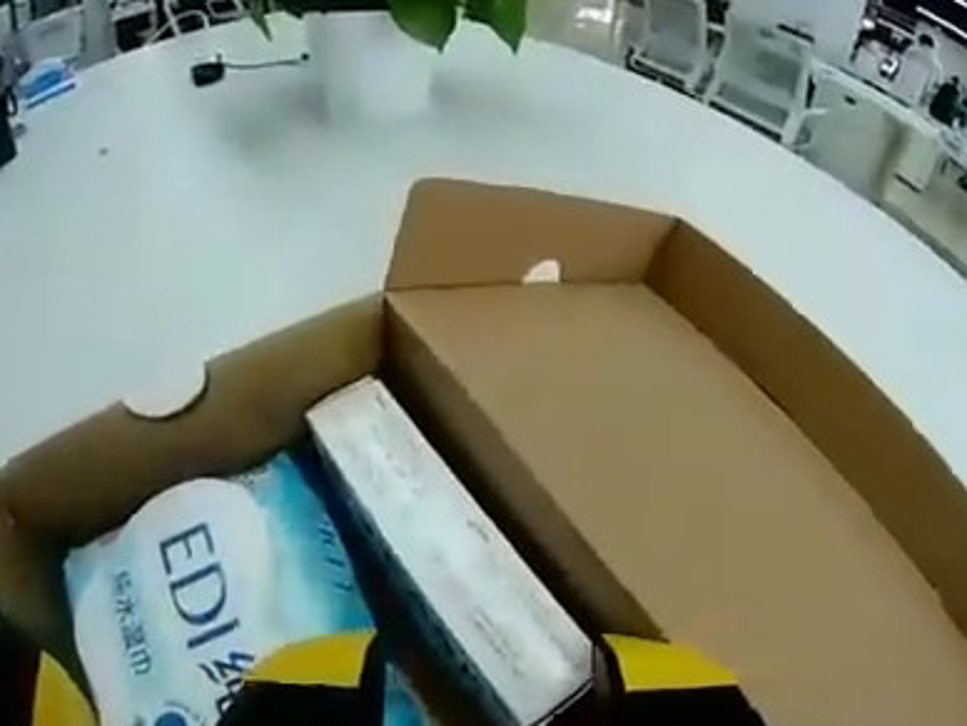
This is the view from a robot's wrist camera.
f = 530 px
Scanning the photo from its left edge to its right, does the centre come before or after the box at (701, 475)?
Before.

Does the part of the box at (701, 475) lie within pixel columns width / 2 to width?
Yes.

